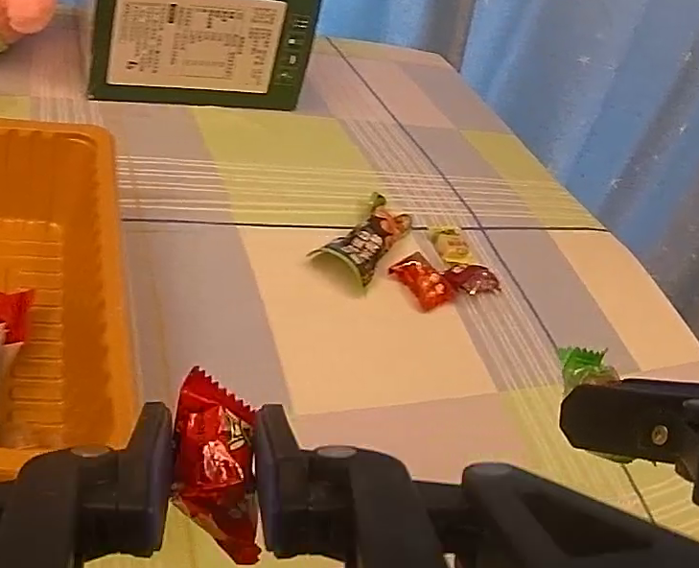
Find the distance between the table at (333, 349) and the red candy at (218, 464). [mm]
323 mm.
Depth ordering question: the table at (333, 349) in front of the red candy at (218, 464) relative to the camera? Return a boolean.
False
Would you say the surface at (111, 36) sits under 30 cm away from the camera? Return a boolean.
False
